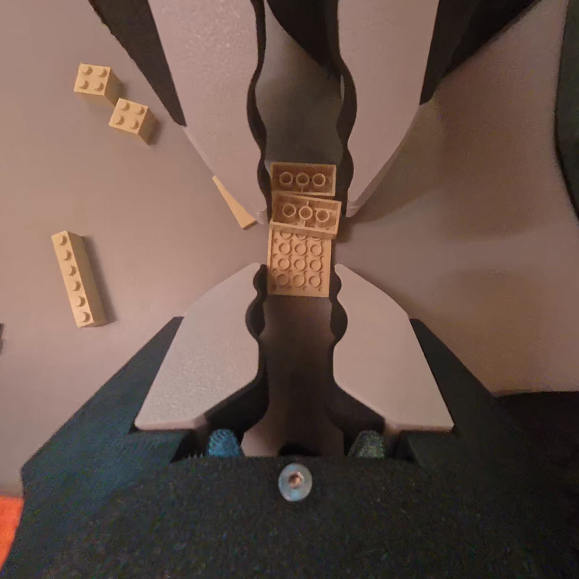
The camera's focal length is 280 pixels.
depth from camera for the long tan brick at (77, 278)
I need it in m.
0.142
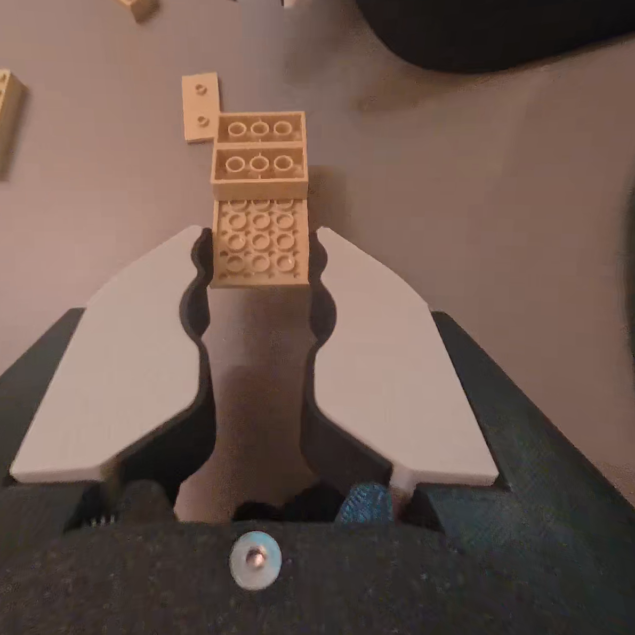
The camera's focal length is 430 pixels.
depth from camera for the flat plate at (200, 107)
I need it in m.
0.174
